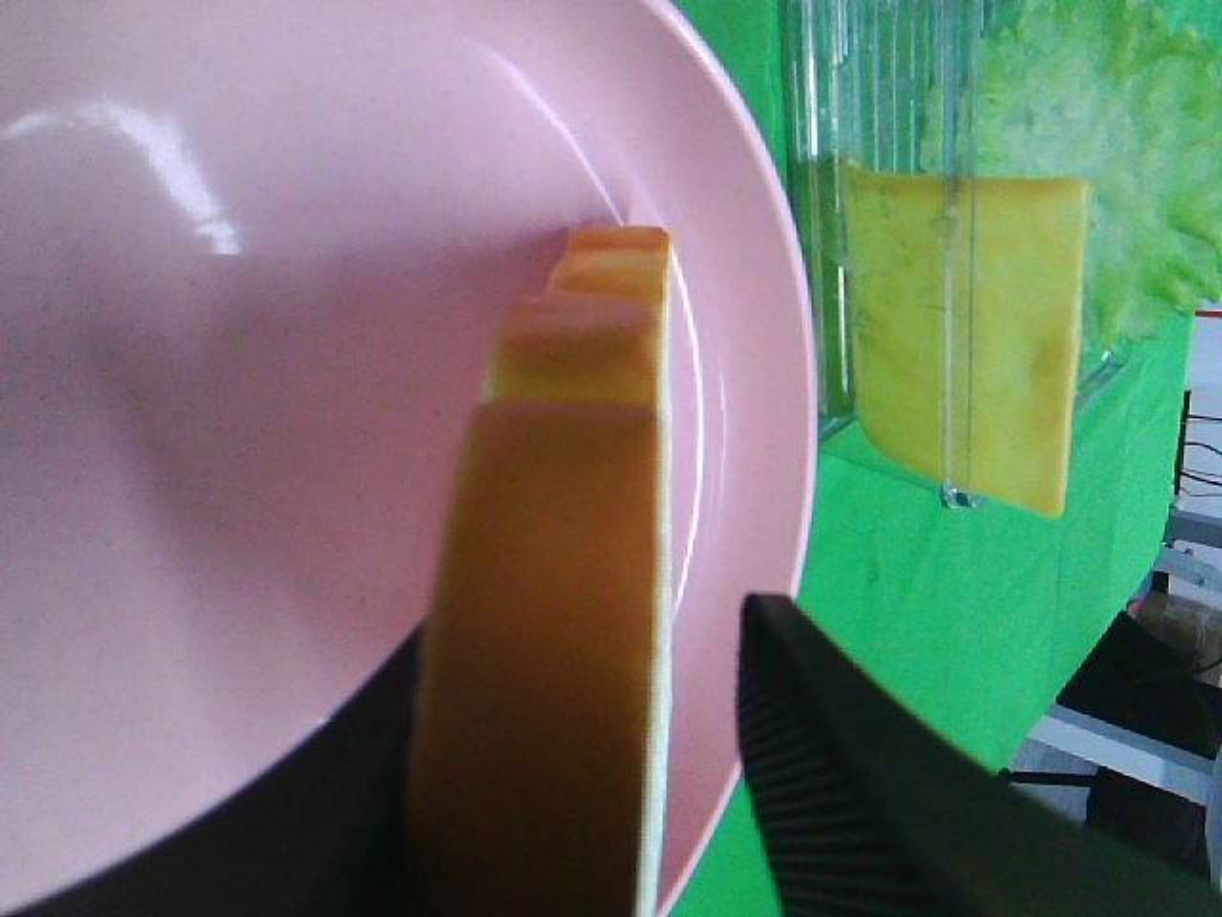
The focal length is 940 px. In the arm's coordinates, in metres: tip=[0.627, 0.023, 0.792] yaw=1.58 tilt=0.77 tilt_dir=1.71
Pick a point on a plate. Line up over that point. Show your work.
Plate: at (277, 211)
Where the gripper would land: (353, 525)
Error right in the image: about -0.011 m
Error up in the image: about 0.053 m
Image right, in the arm's axes = (cos(yaw), sin(yaw)) = (cos(1.58), sin(1.58)) = (-0.009, 1.000)
Image up, in the arm's axes = (-sin(yaw), cos(yaw)) = (-1.000, -0.009)
Move = error right * image right + error up * image up = -0.011 * (-0.009, 1.000) + 0.053 * (-1.000, -0.009) = (-0.053, -0.011) m
New position = tip + move = (0.627, 0.023) + (-0.053, -0.011) = (0.574, 0.012) m
Length of the move = sqrt((-0.053)^2 + (-0.011)^2) = 0.054 m
Lined up before moving (within 0.02 m)? 0.054 >= 0.02, so no
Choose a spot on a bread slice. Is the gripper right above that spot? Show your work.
Bread slice: at (537, 763)
Where the gripper would land: (353, 525)
Error right in the image: about -0.038 m (measured parallel to the ground, though from here the point appears right of the landing spot)
Error up in the image: about 0.019 m (measured parallel to the ground, though from here the point appears below the landing spot)
Image right, in the arm's axes = (cos(yaw), sin(yaw)) = (cos(1.58), sin(1.58)) = (-0.009, 1.000)
Image up, in the arm's axes = (-sin(yaw), cos(yaw)) = (-1.000, -0.009)
Move = error right * image right + error up * image up = -0.038 * (-0.009, 1.000) + 0.019 * (-1.000, -0.009) = (-0.019, -0.038) m
New position = tip + move = (0.627, 0.023) + (-0.019, -0.038) = (0.608, -0.015) m
Length of the move = sqrt((-0.019)^2 + (-0.038)^2) = 0.042 m
Lined up (within 0.02 m)? 0.042 >= 0.02, so no
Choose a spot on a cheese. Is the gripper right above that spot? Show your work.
Cheese: at (999, 440)
Where the gripper would land: (353, 525)
Error right in the image: about 0.145 m
Error up in the image: about -0.002 m
Image right, in the arm's axes = (cos(yaw), sin(yaw)) = (cos(1.58), sin(1.58)) = (-0.009, 1.000)
Image up, in the arm's axes = (-sin(yaw), cos(yaw)) = (-1.000, -0.009)
Move = error right * image right + error up * image up = 0.145 * (-0.009, 1.000) + (-0.002) * (-1.000, -0.009) = (0.001, 0.145) m
New position = tip + move = (0.627, 0.023) + (0.001, 0.145) = (0.628, 0.168) m
Length of the move = sqrt(0.001^2 + 0.145^2) = 0.145 m
Lined up (within 0.02 m)? 0.145 >= 0.02, so no
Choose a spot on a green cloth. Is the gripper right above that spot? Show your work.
Green cloth: at (969, 610)
Where the gripper would land: (353, 525)
Error right in the image: about 0.280 m
Error up in the image: about -0.115 m
Image right, in the arm's axes = (cos(yaw), sin(yaw)) = (cos(1.58), sin(1.58)) = (-0.009, 1.000)
Image up, in the arm's axes = (-sin(yaw), cos(yaw)) = (-1.000, -0.009)
Move = error right * image right + error up * image up = 0.280 * (-0.009, 1.000) + (-0.115) * (-1.000, -0.009) = (0.112, 0.281) m
New position = tip + move = (0.627, 0.023) + (0.112, 0.281) = (0.739, 0.304) m
Length of the move = sqrt(0.112^2 + 0.281^2) = 0.302 m
Lined up (within 0.02 m)? 0.302 >= 0.02, so no
